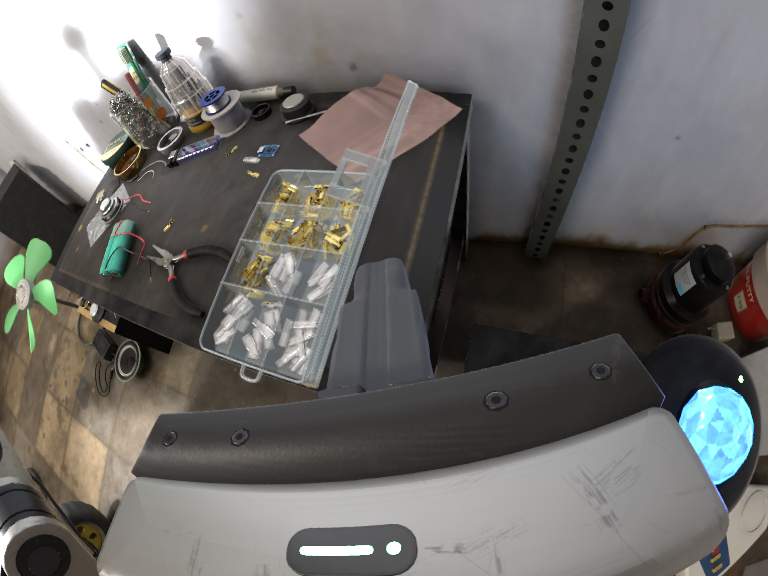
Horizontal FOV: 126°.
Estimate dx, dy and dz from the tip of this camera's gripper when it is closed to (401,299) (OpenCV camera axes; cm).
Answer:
(0.6, 0.7, -3.7)

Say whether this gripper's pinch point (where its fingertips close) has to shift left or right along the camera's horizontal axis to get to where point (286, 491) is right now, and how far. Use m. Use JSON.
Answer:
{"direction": "left", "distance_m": 0.016}

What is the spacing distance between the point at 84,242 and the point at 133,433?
18.45 inches

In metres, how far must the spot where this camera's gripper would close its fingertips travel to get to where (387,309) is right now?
0.041

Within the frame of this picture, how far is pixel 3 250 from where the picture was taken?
996 millimetres

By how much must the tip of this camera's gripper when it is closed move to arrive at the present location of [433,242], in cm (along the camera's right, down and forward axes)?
(3.6, -3.0, 10.2)

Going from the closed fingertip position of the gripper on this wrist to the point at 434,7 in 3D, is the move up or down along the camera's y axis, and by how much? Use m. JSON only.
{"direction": "up", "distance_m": 0.255}

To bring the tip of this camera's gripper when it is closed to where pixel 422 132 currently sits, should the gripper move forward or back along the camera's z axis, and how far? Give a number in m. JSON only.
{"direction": "forward", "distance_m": 0.149}

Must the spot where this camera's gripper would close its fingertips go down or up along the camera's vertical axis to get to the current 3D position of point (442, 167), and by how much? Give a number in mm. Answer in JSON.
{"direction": "up", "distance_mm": 99}

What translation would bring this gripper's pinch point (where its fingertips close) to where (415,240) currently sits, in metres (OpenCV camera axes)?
(0.023, -0.032, 0.106)

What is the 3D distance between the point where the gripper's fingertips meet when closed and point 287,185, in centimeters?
18.9

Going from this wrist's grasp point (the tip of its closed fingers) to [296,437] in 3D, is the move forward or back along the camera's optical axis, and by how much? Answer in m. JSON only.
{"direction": "back", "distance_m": 0.092}

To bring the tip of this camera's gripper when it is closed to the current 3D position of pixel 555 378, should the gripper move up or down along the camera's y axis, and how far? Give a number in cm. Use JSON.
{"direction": "down", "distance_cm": 2.0}

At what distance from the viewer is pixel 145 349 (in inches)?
26.32

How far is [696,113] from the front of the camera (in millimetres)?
254

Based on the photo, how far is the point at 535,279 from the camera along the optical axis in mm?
565

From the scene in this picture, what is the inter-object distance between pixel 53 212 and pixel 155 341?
778 millimetres

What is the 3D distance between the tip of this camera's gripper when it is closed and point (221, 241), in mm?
213

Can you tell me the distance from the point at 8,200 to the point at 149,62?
901 millimetres

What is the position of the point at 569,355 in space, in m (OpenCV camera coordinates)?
(0.036, 0.013, 0.060)
